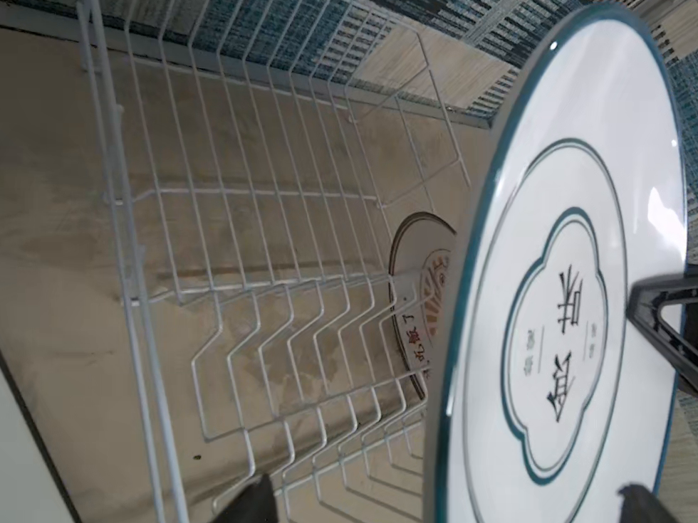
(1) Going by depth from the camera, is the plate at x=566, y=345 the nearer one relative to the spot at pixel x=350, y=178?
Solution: Yes.
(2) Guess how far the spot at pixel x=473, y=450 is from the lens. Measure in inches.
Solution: 4.0in.
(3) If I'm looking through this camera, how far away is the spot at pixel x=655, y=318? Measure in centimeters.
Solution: 19.8cm.
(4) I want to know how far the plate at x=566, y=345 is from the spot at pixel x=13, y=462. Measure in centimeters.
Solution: 28.0cm.
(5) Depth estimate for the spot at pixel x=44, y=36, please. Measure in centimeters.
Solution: 42.8cm.
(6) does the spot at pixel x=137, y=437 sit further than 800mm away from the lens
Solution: No.
